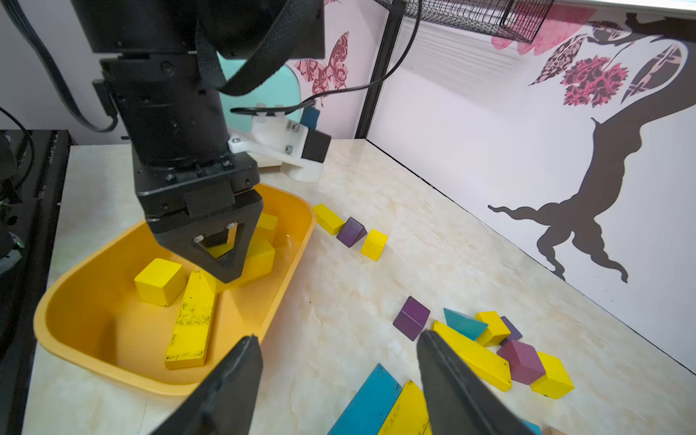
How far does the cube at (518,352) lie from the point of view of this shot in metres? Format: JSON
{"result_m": 0.285}
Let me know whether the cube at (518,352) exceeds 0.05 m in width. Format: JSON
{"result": false}
